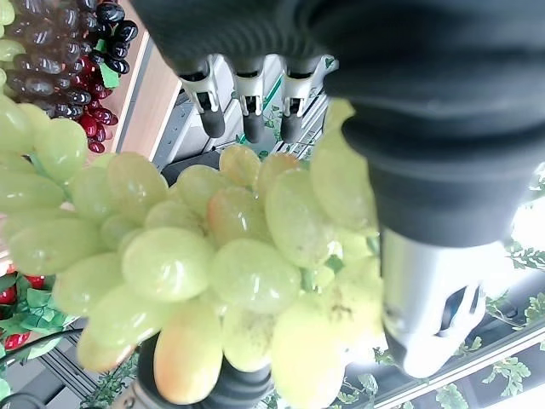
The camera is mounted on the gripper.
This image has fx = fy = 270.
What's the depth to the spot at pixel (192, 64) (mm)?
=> Around 109 millimetres
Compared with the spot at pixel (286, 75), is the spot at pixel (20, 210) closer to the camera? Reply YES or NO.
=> YES
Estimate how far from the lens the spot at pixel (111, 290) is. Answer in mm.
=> Around 105 millimetres
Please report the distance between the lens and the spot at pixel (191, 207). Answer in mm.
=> Around 116 millimetres
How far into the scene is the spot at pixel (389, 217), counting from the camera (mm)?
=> Around 66 millimetres
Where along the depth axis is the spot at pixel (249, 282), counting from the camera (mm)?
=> Around 91 millimetres
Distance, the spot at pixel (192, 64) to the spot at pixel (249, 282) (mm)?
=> Around 91 millimetres
